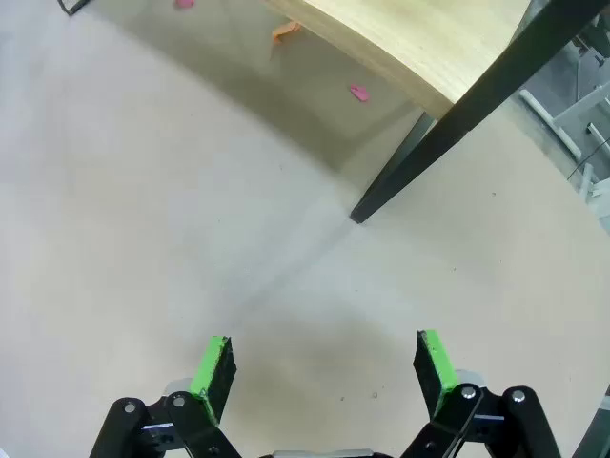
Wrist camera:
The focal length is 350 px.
Between the spot at x=548, y=56 and the spot at x=508, y=315, the one lying at greater depth is the spot at x=508, y=315.
Seen from the camera, the spot at x=422, y=300 lies at a depth of 26.7 cm.
Comparing how far the spot at x=490, y=167 and the spot at x=304, y=373 are from the camera, the nearer is the spot at x=304, y=373.
The spot at x=152, y=135 lies at roughly 26.5 cm from the camera.
The spot at x=574, y=344 lies at roughly 27.8 cm from the camera.
